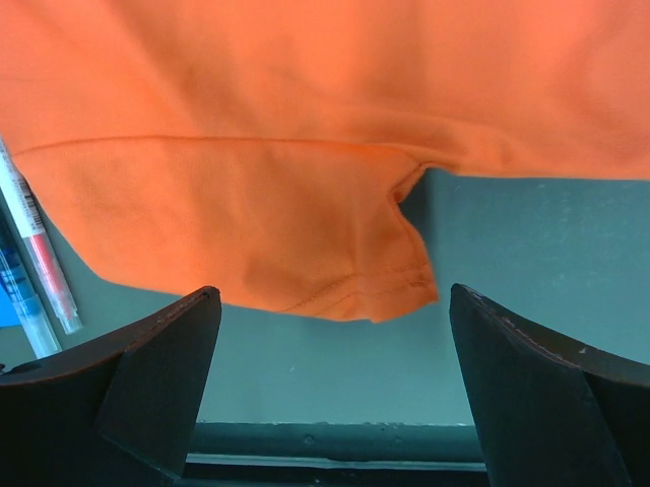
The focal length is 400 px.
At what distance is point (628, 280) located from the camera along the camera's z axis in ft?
0.511

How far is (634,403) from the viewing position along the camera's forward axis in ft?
0.184

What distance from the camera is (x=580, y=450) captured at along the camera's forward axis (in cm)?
6.9

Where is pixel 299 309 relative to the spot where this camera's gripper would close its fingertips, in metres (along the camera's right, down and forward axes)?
(-0.014, 0.009, 0.020)

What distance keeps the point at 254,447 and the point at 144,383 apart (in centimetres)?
15.0

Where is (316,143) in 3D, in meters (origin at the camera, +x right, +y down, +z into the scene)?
(-0.005, -0.039, 0.155)

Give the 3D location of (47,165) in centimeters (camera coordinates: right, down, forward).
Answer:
(-12.8, -3.5, 17.7)

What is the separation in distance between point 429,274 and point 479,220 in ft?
0.107

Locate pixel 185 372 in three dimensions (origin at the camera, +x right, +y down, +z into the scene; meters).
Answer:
(-0.042, 0.037, 0.115)

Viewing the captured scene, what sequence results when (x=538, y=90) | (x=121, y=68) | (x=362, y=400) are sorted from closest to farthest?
(x=538, y=90), (x=121, y=68), (x=362, y=400)

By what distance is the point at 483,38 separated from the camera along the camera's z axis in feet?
0.458

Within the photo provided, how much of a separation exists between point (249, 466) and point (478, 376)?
161 mm

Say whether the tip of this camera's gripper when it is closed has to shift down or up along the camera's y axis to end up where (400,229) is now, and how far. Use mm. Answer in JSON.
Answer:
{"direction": "up", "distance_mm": 24}

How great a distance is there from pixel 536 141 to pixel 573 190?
24 millimetres

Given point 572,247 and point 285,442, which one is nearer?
point 572,247

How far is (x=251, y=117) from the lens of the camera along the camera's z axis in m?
0.160

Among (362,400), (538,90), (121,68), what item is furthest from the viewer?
(362,400)

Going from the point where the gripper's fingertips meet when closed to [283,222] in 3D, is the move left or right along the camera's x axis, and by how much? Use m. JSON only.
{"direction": "left", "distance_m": 0.020}

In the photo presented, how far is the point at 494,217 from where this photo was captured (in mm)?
157

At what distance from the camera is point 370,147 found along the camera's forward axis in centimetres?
14.9

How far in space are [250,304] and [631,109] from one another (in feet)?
0.537

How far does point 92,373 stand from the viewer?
0.072m

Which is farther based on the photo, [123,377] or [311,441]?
[311,441]

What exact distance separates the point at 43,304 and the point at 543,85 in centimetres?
25.4

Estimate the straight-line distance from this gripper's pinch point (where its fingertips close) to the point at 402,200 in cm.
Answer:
4.8

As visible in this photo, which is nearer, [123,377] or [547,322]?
[123,377]

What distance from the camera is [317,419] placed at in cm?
20.1
